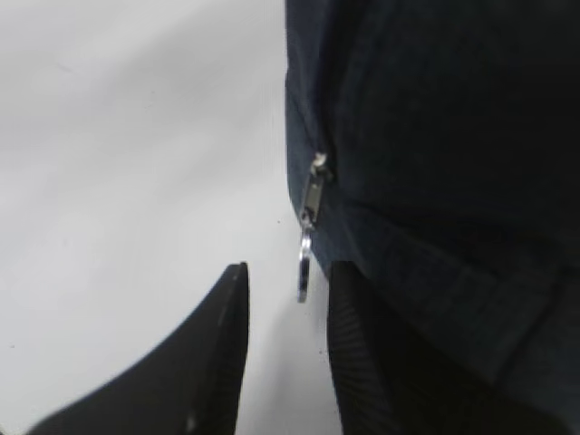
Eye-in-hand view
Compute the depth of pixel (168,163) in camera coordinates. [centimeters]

Roughly 25.3 cm.

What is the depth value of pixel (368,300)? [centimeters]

Roughly 9.6 cm from the viewpoint.

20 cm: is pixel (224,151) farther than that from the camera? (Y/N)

Y

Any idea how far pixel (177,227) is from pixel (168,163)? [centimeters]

4.7 cm or so.

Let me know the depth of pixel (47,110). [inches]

That's 11.5 in.

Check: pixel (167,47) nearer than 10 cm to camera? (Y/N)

N

